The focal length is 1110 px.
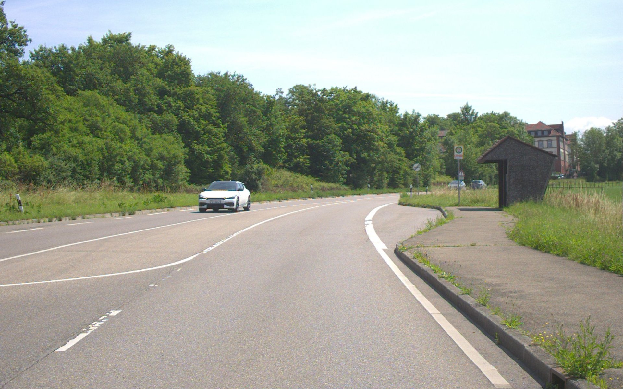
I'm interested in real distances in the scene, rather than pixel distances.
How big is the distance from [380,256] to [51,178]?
4190cm

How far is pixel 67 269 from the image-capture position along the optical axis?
61.0ft

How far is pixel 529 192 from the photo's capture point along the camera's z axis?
46898mm

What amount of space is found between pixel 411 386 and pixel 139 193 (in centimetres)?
5471

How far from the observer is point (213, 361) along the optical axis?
30.7ft

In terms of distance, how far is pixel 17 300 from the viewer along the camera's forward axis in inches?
546

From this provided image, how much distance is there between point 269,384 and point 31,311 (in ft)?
17.8

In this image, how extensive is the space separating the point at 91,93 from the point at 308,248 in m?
51.1

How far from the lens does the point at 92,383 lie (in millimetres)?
8372

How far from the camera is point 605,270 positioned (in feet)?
52.2

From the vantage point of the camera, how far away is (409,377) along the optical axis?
28.1ft

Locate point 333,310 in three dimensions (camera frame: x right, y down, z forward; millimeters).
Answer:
(277, 1378, 12826)

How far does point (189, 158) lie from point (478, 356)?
6995cm

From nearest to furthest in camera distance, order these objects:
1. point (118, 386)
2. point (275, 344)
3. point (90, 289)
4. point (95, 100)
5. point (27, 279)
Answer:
point (118, 386)
point (275, 344)
point (90, 289)
point (27, 279)
point (95, 100)

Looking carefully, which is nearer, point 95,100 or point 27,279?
point 27,279

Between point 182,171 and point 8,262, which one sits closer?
point 8,262

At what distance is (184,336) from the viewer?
10.9 m

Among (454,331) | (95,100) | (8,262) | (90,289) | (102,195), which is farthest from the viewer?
(95,100)

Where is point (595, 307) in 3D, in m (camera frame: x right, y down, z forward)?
(2.96, 1.20, 11.50)

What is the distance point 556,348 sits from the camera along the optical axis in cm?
888

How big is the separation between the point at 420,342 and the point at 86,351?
3.05 m

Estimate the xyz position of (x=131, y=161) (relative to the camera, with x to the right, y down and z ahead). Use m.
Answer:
(-11.23, -1.84, 70.10)

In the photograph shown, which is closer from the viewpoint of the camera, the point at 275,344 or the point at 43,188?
the point at 275,344
